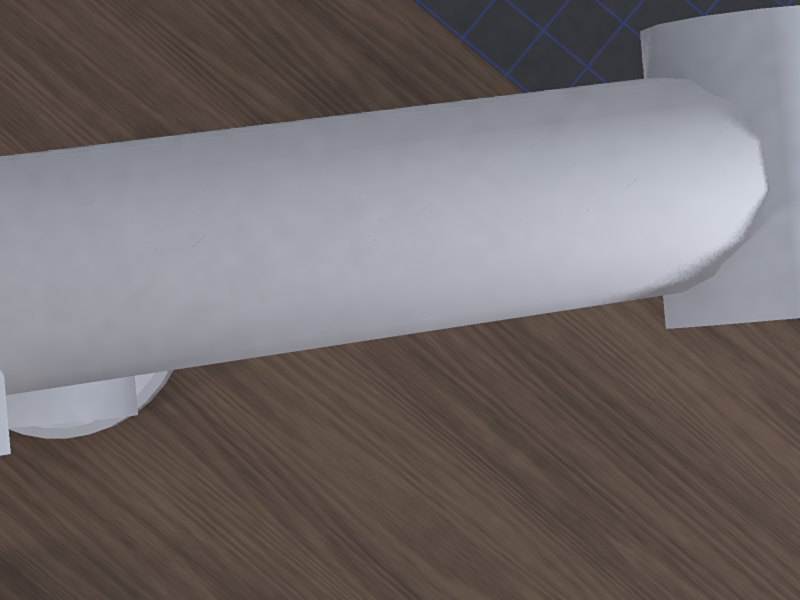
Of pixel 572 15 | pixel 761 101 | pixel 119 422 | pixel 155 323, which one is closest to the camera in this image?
pixel 155 323

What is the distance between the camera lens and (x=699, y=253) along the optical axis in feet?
2.734

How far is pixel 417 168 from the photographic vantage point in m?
0.798

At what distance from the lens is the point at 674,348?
1.267 meters

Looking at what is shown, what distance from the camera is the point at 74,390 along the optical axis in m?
1.092

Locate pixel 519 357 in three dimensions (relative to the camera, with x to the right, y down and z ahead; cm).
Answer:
(4.6, 2.2, 126.7)

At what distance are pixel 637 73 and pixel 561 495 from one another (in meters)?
0.661

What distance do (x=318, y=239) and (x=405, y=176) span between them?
2.9 centimetres

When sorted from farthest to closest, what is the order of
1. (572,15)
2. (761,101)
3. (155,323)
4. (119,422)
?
1. (572,15)
2. (119,422)
3. (761,101)
4. (155,323)

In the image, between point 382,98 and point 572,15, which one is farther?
point 572,15

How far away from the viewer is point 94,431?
123.6cm

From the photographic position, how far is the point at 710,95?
84.0cm

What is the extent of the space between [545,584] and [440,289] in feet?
1.571

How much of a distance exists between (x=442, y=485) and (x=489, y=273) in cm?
46.7

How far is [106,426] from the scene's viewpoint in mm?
1235

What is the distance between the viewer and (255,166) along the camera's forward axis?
78.4 centimetres

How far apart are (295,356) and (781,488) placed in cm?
19.5

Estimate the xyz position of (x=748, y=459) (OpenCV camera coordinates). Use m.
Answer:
(0.135, 0.062, 1.267)

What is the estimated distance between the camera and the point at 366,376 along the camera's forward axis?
1.267 m

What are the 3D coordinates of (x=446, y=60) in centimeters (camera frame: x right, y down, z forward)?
(1.8, -9.3, 126.8)

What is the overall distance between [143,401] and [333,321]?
0.448 metres

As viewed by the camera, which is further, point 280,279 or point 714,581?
point 714,581
